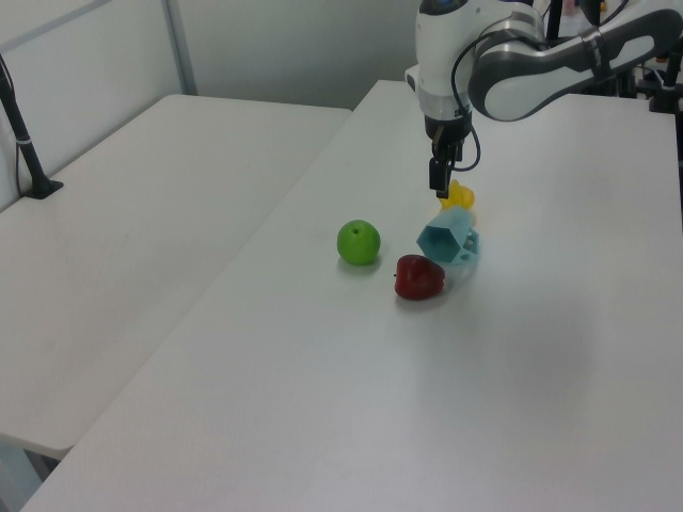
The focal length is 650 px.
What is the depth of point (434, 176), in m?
1.048
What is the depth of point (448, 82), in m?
0.932
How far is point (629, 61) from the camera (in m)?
0.797
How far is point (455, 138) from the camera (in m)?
1.021
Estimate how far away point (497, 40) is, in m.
0.853
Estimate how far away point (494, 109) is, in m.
0.848
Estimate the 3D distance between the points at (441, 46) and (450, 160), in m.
0.226
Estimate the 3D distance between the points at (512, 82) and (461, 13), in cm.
12.1
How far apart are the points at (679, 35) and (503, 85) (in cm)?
20.9
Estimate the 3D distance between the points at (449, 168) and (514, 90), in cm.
25.7
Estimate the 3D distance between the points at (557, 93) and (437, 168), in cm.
24.7
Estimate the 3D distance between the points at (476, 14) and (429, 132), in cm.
21.3
